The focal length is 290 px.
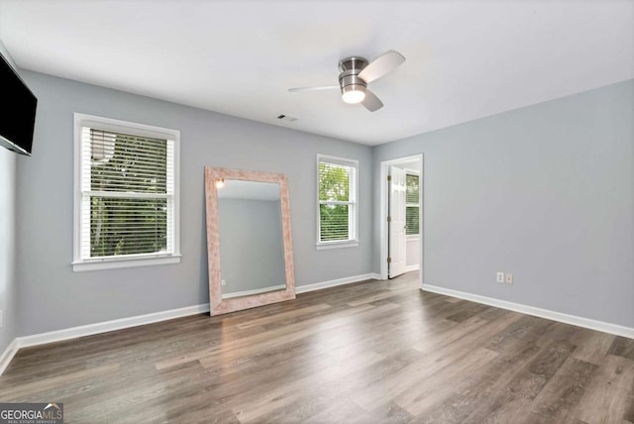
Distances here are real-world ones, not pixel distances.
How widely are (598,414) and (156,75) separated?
4.38 metres

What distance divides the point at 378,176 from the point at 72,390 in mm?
4978

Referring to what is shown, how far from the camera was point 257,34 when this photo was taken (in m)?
2.21

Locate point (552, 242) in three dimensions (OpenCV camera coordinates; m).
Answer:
(2.79, 0.36, 3.44)

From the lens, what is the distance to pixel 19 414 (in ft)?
5.86

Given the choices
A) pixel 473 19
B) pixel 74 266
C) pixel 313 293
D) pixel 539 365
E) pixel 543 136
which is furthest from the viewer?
pixel 313 293

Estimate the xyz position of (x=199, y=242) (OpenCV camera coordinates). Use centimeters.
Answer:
(-149, 38, 368)

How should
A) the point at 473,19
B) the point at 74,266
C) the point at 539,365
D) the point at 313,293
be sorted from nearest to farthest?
the point at 473,19 < the point at 539,365 < the point at 74,266 < the point at 313,293

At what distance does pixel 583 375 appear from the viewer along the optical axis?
7.31ft

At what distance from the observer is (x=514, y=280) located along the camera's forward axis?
375cm

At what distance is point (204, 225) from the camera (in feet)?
12.2

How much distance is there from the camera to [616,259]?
2996 mm

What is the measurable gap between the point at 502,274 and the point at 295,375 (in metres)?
3.14

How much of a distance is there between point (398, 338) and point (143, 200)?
10.4 ft

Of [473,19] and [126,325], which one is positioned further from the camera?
[126,325]

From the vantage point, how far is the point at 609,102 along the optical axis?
304cm

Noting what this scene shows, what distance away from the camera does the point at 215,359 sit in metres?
2.49

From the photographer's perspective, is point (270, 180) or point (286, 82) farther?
point (270, 180)

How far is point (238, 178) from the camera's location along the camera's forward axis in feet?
13.1

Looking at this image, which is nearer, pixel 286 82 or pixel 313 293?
pixel 286 82

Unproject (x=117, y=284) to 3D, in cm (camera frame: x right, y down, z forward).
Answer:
(-215, 79, 312)

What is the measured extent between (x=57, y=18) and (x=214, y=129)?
187 centimetres

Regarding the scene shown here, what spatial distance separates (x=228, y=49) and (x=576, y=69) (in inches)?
126
